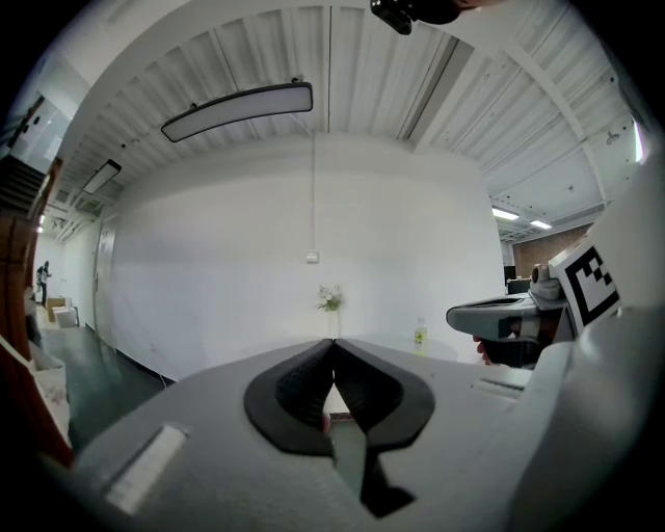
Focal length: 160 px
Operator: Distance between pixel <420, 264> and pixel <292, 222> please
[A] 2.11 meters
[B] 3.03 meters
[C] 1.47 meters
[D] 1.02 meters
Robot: D
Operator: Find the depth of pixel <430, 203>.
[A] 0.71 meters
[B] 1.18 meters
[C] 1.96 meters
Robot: B
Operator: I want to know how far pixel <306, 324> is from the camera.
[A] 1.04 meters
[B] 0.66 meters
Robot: A
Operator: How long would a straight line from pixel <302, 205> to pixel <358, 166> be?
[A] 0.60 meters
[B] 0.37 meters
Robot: A
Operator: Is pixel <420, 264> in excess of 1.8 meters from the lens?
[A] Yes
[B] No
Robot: B
